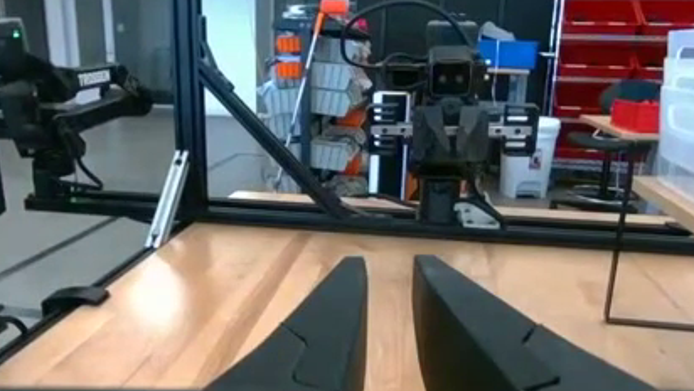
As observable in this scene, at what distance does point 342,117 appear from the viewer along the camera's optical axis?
262.5 cm

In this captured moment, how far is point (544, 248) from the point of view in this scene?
713mm

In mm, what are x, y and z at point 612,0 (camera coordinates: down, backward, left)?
(-1256, -3496, -1709)

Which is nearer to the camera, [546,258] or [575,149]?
[546,258]

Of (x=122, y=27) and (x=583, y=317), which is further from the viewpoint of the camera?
(x=122, y=27)

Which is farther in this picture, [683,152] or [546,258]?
[546,258]

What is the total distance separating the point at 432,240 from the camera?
28.71 inches

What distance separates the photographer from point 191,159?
74.6cm

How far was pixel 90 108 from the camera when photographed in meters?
0.772

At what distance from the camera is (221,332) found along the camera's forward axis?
1.603ft

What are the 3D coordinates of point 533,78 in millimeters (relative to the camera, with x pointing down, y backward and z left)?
(-781, -3625, -1237)

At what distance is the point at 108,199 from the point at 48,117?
0.145 meters

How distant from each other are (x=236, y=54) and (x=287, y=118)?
2110 mm

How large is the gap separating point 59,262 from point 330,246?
94.67 inches

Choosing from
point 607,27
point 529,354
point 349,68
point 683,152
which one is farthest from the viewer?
point 607,27

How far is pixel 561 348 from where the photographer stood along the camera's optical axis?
68 millimetres

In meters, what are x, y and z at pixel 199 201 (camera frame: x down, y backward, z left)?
(0.008, -0.771, 0.211)

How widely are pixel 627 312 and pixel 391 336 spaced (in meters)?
0.245

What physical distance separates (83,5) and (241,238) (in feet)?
14.942

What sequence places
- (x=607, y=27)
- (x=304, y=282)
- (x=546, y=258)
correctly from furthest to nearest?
1. (x=607, y=27)
2. (x=546, y=258)
3. (x=304, y=282)

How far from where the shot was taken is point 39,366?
42.7cm

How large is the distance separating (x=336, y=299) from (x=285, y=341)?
0.050ft

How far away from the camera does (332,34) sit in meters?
2.454
